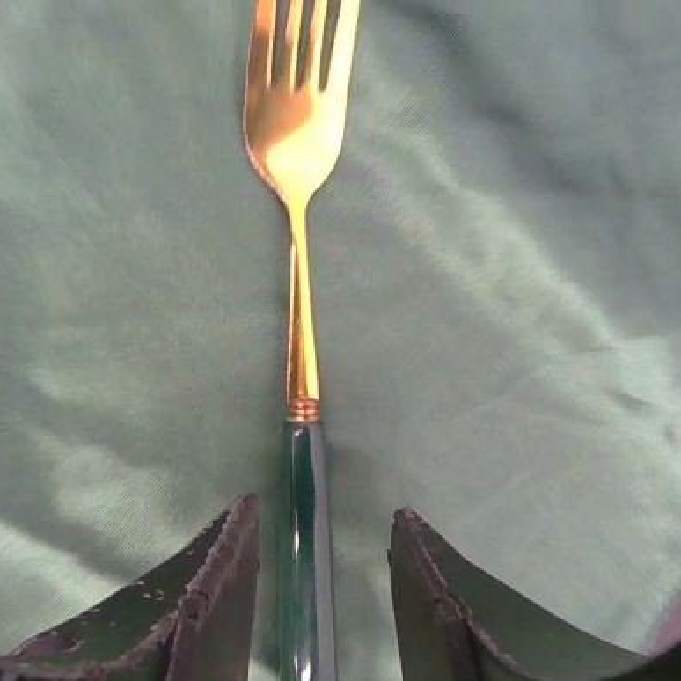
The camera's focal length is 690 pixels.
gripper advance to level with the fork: 3 in
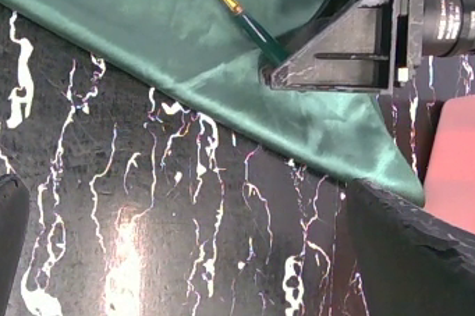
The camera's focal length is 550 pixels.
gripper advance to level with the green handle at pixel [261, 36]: 10 in
